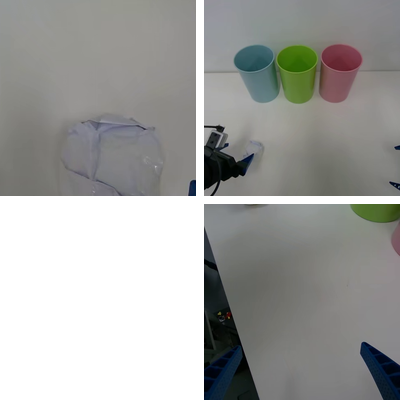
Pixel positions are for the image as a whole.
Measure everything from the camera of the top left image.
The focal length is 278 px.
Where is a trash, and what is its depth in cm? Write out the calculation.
Pixel: (111, 171)
Edges: (60, 166), (161, 172)
Size in pixels = √((161 − 60)² + (172 − 166)²) = 101 px
True size ≈ 6.5 cm
Distance from the camera = focal length × true size ÷ size in pixels = 278 × 6.5 ÷ 101 = 17.9 cm
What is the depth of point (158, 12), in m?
0.28
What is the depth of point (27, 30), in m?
0.27
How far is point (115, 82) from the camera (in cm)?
24.6
